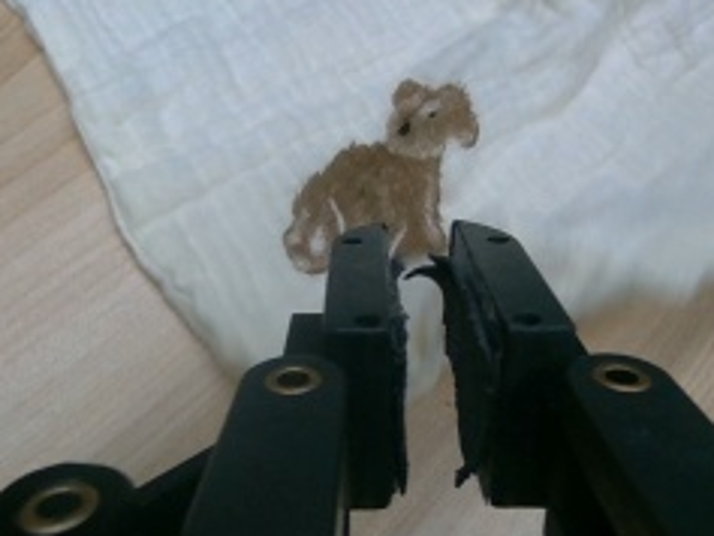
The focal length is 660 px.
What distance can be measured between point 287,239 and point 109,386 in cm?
6.0

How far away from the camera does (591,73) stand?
24.2 cm

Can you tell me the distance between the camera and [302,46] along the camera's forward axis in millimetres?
220

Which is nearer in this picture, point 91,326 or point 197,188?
point 91,326

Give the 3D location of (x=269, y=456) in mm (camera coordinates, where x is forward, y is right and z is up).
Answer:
(63, -8, -18)

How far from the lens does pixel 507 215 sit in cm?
20.1

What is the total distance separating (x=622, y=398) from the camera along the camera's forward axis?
69 millimetres

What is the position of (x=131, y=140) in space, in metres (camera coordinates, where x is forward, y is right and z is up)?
(0.188, -0.064, 0.036)

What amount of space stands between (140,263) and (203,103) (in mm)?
58

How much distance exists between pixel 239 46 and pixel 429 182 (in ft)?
0.250

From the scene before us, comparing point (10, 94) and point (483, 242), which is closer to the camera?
point (483, 242)

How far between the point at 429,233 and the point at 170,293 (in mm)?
74

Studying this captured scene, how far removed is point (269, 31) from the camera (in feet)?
0.721

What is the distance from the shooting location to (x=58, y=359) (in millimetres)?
154

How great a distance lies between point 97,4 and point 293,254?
107 mm

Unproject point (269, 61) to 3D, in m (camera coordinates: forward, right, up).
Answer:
(0.213, -0.028, 0.066)

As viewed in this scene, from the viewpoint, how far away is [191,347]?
0.529 ft

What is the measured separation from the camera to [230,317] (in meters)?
0.167

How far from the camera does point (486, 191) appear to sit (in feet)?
0.667

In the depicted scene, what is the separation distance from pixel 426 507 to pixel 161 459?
62 mm

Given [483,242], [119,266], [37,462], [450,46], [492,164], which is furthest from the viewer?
[450,46]

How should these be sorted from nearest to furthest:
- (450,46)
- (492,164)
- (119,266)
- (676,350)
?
(119,266) < (676,350) < (492,164) < (450,46)

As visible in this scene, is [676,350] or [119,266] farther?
[676,350]
